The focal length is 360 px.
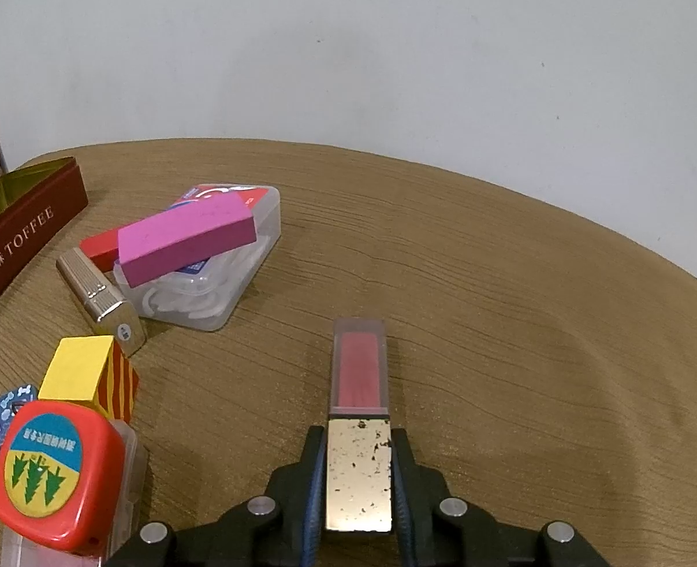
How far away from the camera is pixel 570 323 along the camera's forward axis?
0.671ft

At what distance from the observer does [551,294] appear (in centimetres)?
22.5

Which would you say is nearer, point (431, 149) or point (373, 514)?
point (373, 514)

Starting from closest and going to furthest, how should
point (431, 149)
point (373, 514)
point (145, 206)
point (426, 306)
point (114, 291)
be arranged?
point (373, 514) → point (114, 291) → point (426, 306) → point (145, 206) → point (431, 149)

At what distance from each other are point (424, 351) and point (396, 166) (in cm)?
24.6

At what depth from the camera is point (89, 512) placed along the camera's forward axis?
0.07 meters

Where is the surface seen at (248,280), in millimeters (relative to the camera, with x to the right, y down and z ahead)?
(-59, -3, 206)

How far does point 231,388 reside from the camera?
154mm

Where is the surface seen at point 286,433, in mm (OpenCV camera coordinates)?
(-27, 62, 140)

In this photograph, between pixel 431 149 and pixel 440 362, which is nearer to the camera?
pixel 440 362

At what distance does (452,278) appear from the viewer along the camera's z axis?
0.745 feet

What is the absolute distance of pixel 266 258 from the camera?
0.23 m

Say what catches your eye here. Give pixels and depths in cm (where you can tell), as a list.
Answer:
- clear plastic box (223, 286)
- red tape measure (54, 482)
- pink block (185, 239): 15.2 cm
- lip gloss tube (359, 383): 12.3 cm
- yellow striped block (90, 378): 11.0 cm
- red block (98, 250): 20.4 cm

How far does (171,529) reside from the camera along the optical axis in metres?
0.06

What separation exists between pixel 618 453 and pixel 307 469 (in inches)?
6.49

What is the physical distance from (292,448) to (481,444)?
8.4 cm

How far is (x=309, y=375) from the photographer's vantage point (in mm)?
164

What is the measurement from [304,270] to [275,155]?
0.21 metres
